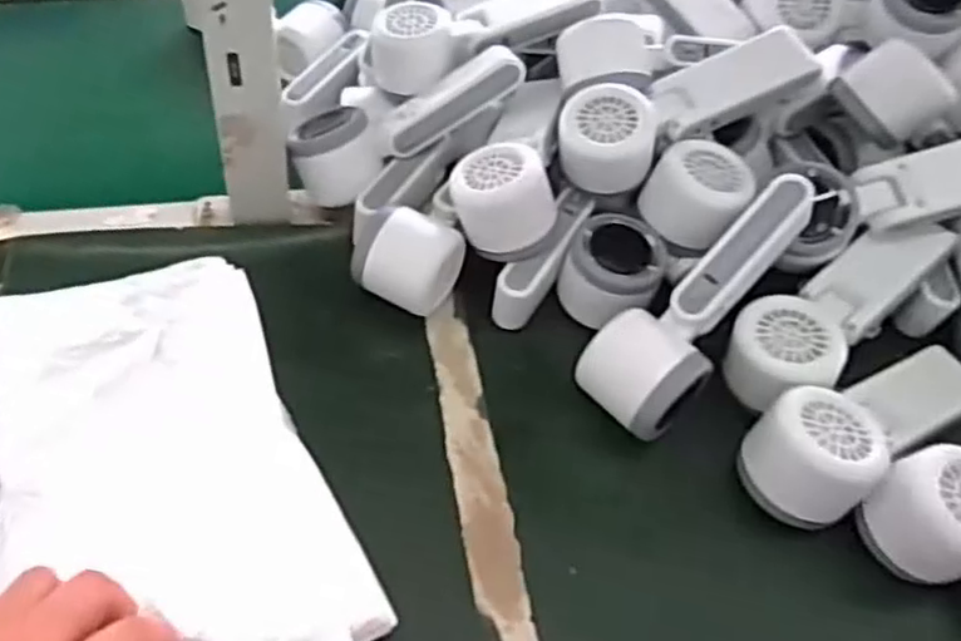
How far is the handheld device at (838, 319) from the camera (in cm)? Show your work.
Edges: (724, 380), (955, 238)
Physical size ≈ 16.2 cm
Size in the image = √((955 - 724)² + (380 - 238)²) = 271 px
Focal length ≈ 850 px
Depth = focal length × physical size / size in the image = 850 × 16.2 / 271 = 50.8 cm
